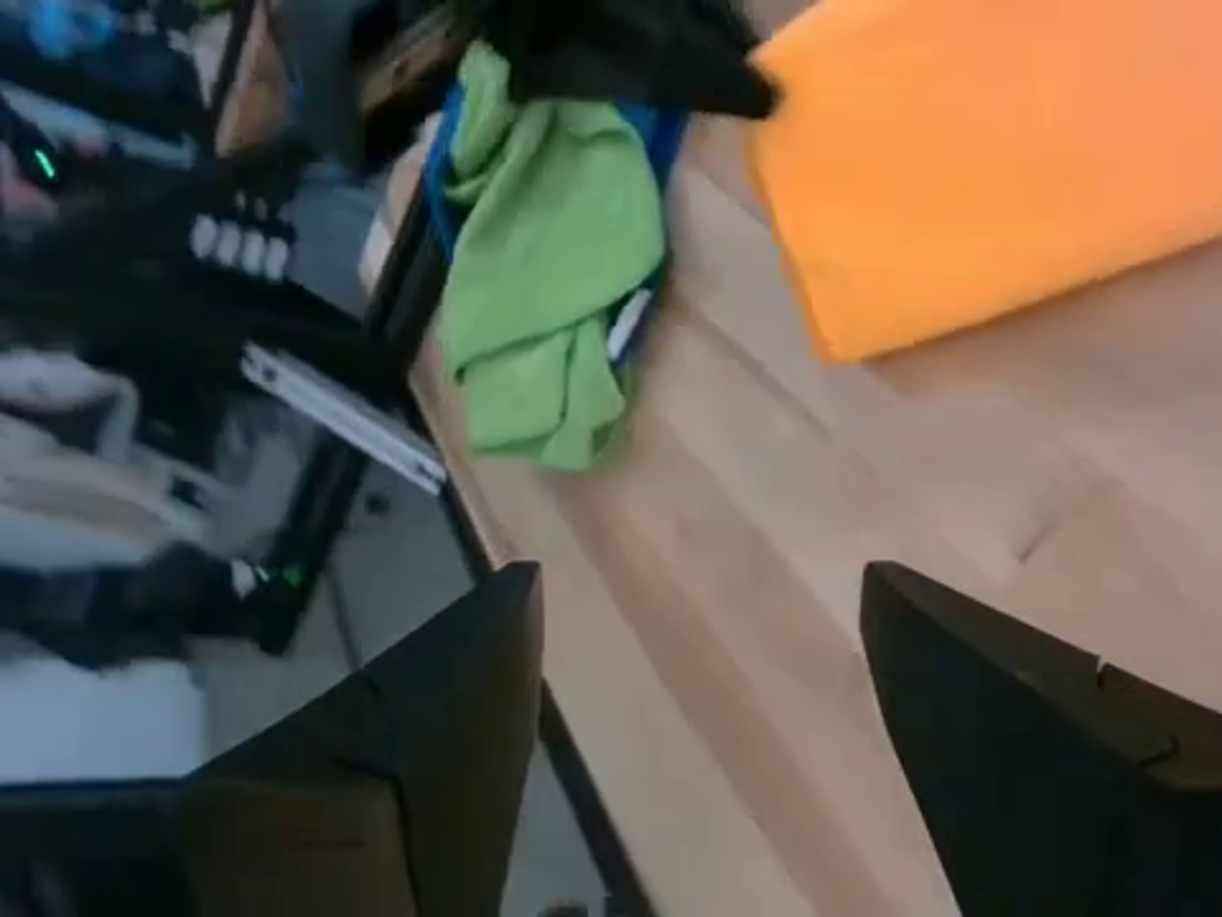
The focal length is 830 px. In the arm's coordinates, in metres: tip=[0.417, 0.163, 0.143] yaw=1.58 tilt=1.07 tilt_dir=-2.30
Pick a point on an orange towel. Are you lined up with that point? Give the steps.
Orange towel: pixel (1014, 143)
Going straight down, the gripper lands at: (1200, 639)
Offset right in the image ≈ -0.011 m
Offset up in the image ≈ 0.126 m
Image right, in the arm's axes = (cos(yaw), sin(yaw)) = (cos(1.58), sin(1.58)) = (-0.009, 1.000)
Image up, in the arm's axes = (-sin(yaw), cos(yaw)) = (-1.000, -0.009)
Move = offset right · image right + offset up · image up = -0.011 · (-0.009, 1.000) + 0.126 · (-1.000, -0.009) = (-0.126, -0.012) m
New position = tip + move = (0.417, 0.163) + (-0.126, -0.012) = (0.291, 0.151) m
Distance to move = √((-0.126)² + (-0.012)²) = 0.127 m
Lined up (within 0.02 m)? 0.127 ≥ 0.02, so no
